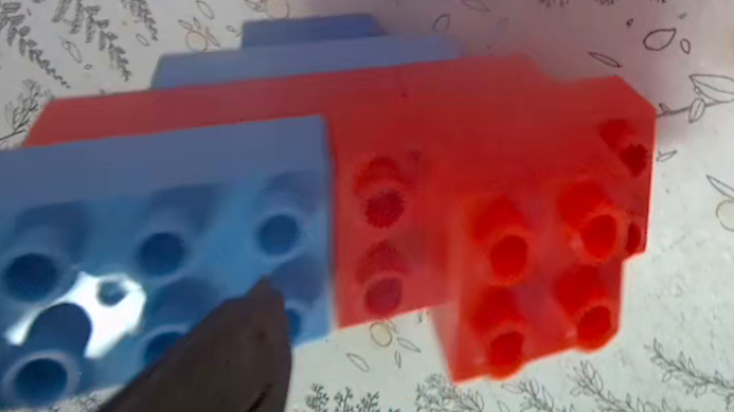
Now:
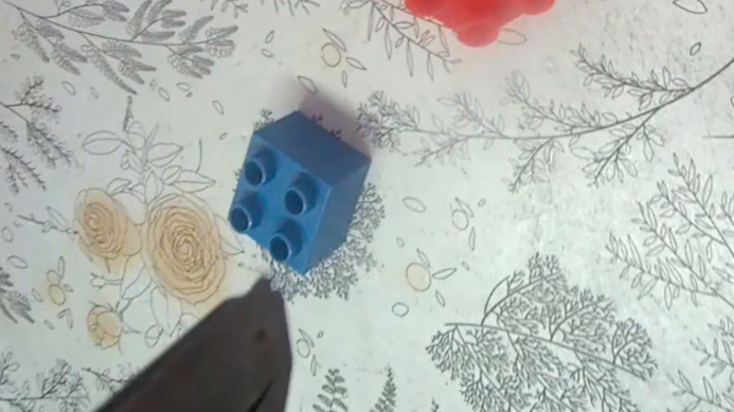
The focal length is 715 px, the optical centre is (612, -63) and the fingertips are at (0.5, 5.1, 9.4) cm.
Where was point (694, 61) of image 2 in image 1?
out of view
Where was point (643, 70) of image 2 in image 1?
[728, 369]
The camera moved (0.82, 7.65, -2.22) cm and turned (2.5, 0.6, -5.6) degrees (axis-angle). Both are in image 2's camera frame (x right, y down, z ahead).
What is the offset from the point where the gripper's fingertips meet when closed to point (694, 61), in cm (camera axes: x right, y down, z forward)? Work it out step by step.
Same point in image 1: out of view, so can't triangulate
Estimated depth ≈ 19.1 cm
Right of the camera ≈ 2.2 cm
Down from the camera ≈ 3.1 cm
From the fingertips = (right, down, depth) − fingertips = (2.2, 3.1, 19.1) − (0.5, 5.1, 9.4) = (1.7, -2.0, 9.7) cm
If I closed now, would that point be between the fingertips? no
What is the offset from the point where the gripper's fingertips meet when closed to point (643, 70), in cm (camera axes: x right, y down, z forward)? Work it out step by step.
Same point in image 1: (728, 369)
Lens distortion: small
Corrected for the turn = (728, 369) rotated by (-2.5, -0.6, 5.6) degrees = (678, 421)
Disparity in y = 421 − 70 = 351 px
Pixels from centre = 421 − (-63) = 484 px
Depth = (focal length × move down − pixels from centre × move ahead) / disparity = (715 × 7.65 − 484 × (-2.22)) / 351 = (5469.75 − (-1074.48)) / 351 = 6544.23 / 351 = 18.6 cm
Right of the camera ≈ 0.8 cm
Down from the camera ≈ 3.2 cm
From the fingertips = (right, down, depth) − fingertips = (0.8, 3.2, 18.6) − (0.5, 5.1, 9.4) = (0.3, -1.9, 9.2) cm
If I closed now, would that point be between the fingertips? no
